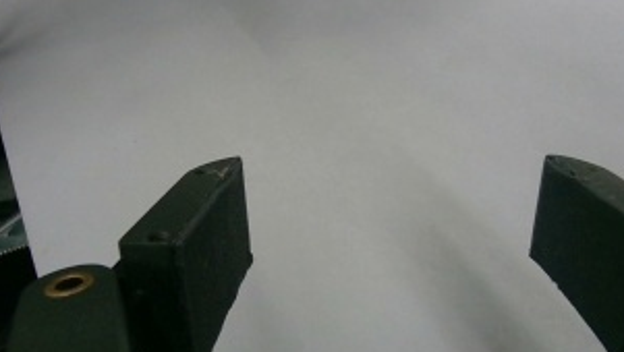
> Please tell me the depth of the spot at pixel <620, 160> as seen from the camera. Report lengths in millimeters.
It's 146 mm away.
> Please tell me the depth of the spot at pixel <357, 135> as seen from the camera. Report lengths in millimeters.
It's 195 mm away.
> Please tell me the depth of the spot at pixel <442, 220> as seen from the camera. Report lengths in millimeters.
It's 159 mm away.
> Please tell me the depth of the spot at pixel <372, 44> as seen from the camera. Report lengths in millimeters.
It's 222 mm away.
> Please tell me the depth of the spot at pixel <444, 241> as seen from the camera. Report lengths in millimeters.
It's 155 mm away.
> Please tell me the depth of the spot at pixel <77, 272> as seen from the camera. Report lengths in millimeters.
It's 77 mm away.
